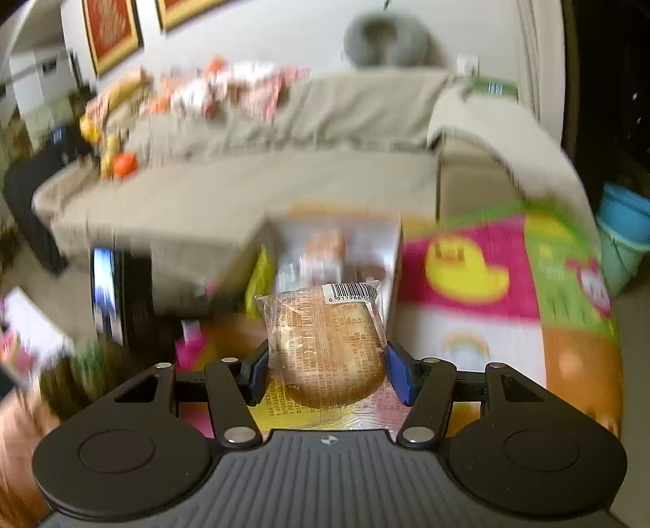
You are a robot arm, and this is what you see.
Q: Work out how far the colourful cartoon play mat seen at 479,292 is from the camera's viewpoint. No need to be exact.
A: 35 centimetres
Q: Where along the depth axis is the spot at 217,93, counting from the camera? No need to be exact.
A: 108 centimetres
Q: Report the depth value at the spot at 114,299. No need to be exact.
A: 20 centimetres
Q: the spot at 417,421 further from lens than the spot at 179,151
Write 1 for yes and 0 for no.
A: 0
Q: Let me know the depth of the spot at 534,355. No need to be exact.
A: 27 centimetres
